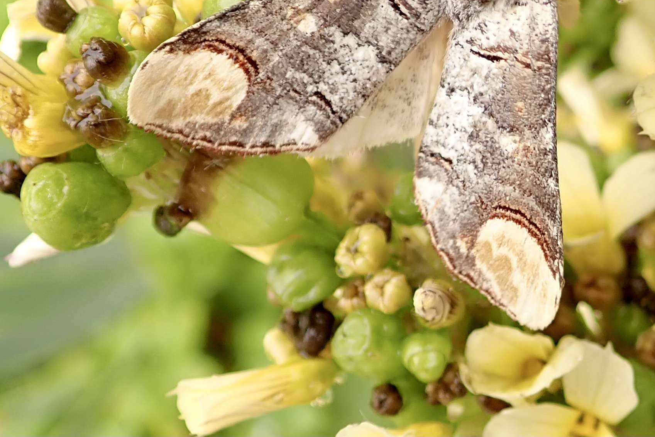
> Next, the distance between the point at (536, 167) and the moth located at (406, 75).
1.5 centimetres
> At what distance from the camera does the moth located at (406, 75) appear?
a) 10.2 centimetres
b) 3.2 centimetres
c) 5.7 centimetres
a) 10.2 centimetres
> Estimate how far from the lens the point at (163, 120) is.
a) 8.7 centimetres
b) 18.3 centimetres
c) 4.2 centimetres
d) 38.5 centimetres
a) 8.7 centimetres
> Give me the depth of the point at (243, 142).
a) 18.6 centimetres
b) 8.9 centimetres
b) 8.9 centimetres
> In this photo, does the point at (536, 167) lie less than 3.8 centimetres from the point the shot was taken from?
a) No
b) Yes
a) No
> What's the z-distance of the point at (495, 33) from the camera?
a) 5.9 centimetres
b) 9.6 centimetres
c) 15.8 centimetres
b) 9.6 centimetres
